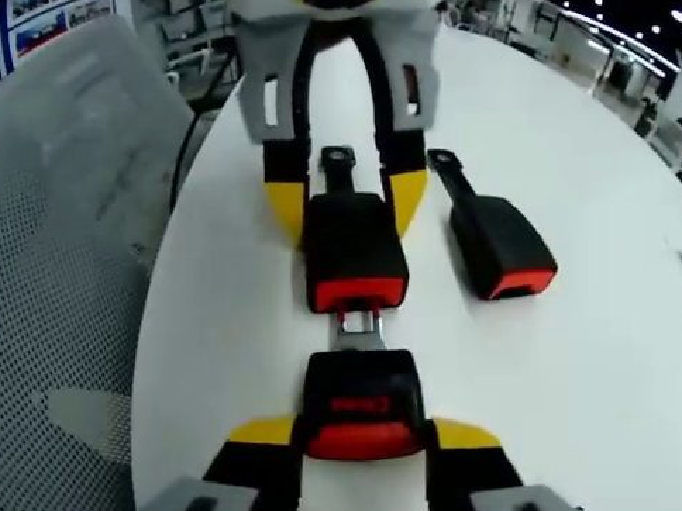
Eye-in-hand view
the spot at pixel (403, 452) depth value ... 9.9 cm
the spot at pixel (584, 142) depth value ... 35.4 cm
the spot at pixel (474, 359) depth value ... 14.2 cm
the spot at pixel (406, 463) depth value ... 11.0 cm
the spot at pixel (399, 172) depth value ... 15.3 cm
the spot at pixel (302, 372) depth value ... 13.8 cm
